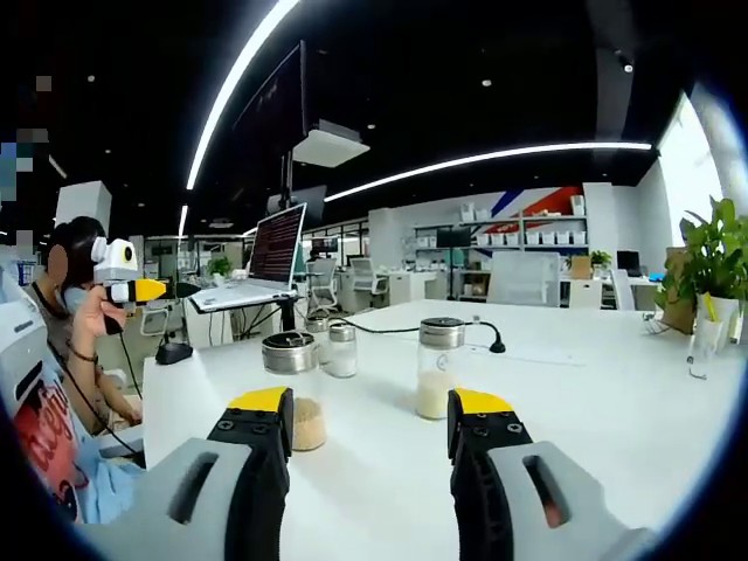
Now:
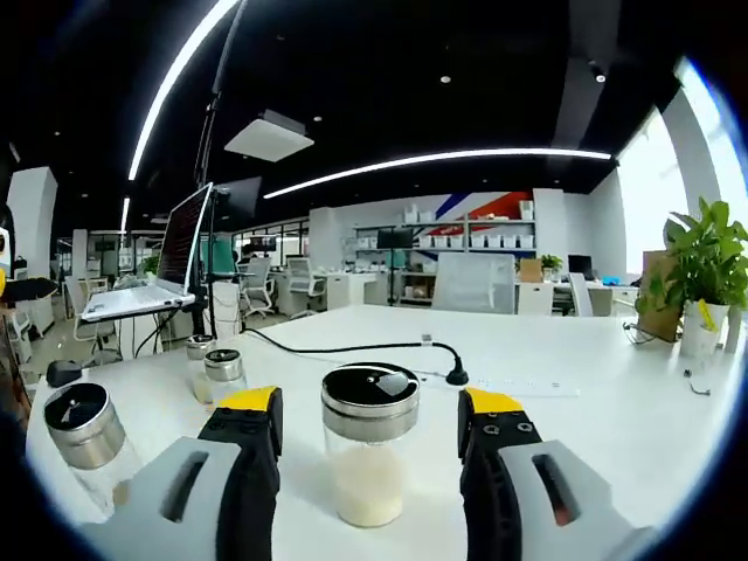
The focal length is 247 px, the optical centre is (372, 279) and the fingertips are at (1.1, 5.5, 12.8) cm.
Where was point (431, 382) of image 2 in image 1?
[479, 351]
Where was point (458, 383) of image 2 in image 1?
[498, 351]
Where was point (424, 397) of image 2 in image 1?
[474, 363]
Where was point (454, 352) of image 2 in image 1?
[495, 329]
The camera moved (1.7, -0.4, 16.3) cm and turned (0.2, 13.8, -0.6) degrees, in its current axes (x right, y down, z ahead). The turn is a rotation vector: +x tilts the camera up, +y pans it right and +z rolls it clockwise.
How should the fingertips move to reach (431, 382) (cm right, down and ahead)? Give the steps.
In image 1: (479, 351)
Lens distortion: small
Corrected for the turn = (479, 351) rotated by (-0.2, -13.8, 0.6) degrees = (413, 348)
Disparity in y = 348 - 382 = -34 px
Pixels from centre = 348 - 279 = 69 px
Depth = (focal length * move down - pixels from centre * move ahead) / disparity = (247 * (-0.4) - 69 * 16.3) / (-34) = (-98.8 - 1124.7) / (-34) = -1223.5 / (-34) = 36.0 cm
Right of the camera ≈ 9.5 cm
Down from the camera ≈ 16.3 cm
Offset = (right, down, depth) - fingertips = (9.5, 16.3, 36.0) - (1.1, 5.5, 12.8) = (8.4, 10.8, 23.2) cm
Would closing now pinch that exact spot? no
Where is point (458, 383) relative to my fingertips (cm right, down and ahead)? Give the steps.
In image 1: (498, 351)
Lens distortion: large, but it mostly cancels out here
Corrected for the turn = (498, 351) rotated by (-0.2, -13.8, 0.6) degrees = (429, 347)
Disparity in y = 347 - 383 = -36 px
Pixels from centre = 347 - 279 = 68 px
Depth = (focal length * move down - pixels from centre * move ahead) / disparity = (247 * (-0.4) - 68 * 16.3) / (-36) = (-98.8 - 1108.4) / (-36) = -1207.2 / (-36) = 33.5 cm
Right of the camera ≈ 13.2 cm
Down from the camera ≈ 15.9 cm
Offset = (right, down, depth) - fingertips = (13.2, 15.9, 33.5) - (1.1, 5.5, 12.8) = (12.1, 10.4, 20.7) cm
Would closing now pinch that exact spot? no
